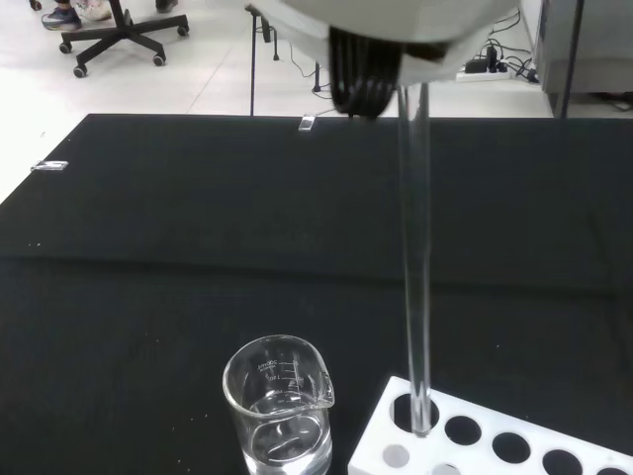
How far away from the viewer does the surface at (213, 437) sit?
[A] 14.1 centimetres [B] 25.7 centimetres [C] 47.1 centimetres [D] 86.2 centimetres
C

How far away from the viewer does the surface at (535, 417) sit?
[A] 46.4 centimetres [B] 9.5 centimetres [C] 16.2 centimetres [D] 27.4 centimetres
A

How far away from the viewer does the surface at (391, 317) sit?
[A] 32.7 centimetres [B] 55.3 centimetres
B

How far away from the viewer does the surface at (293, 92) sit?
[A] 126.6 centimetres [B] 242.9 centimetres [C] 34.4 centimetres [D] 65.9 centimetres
B

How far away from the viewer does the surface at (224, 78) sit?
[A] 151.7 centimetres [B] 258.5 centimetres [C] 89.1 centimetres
B

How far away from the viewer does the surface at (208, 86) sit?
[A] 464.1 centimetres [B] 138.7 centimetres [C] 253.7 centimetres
C

